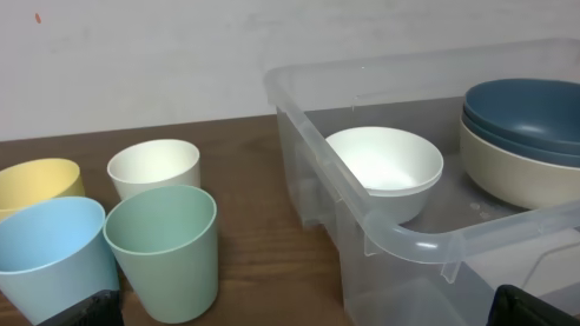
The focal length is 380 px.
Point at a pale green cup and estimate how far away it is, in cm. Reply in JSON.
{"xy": [160, 225], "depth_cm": 30.8}
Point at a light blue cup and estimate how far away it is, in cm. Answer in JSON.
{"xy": [32, 275], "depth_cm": 22.9}
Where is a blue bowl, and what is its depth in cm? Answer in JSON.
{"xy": [564, 118], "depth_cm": 41.8}
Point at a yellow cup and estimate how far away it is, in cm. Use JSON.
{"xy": [40, 179], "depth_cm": 33.6}
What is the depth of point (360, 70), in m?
0.390
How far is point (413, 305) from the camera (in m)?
0.197
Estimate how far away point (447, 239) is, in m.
0.165
